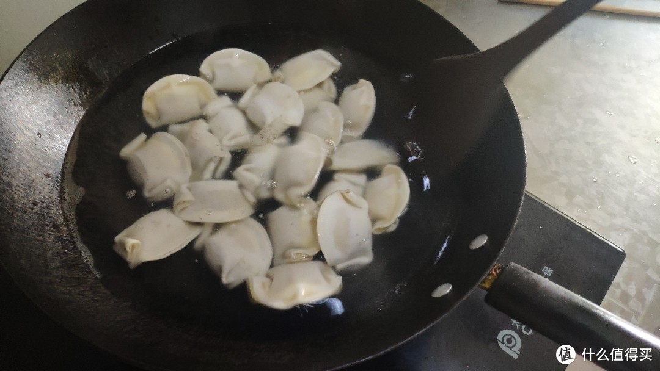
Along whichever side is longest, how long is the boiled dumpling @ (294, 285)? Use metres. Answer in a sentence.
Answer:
Measured along its longest side, the boiled dumpling @ (294, 285) is about 0.060 m.
